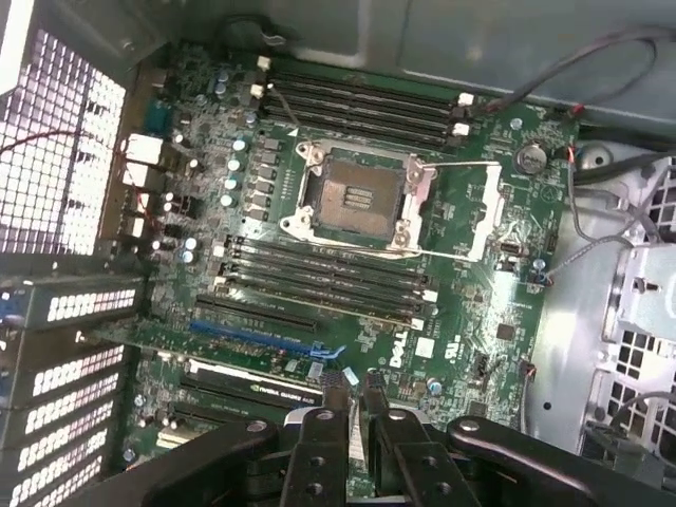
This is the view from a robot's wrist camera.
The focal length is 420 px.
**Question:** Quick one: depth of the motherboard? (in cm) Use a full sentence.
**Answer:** The motherboard has a depth from the camera of 29.5 cm.

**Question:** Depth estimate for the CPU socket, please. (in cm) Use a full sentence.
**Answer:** The camera sees the CPU socket at a depth of 29.9 cm.

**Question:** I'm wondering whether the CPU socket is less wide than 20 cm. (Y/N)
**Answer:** Y.

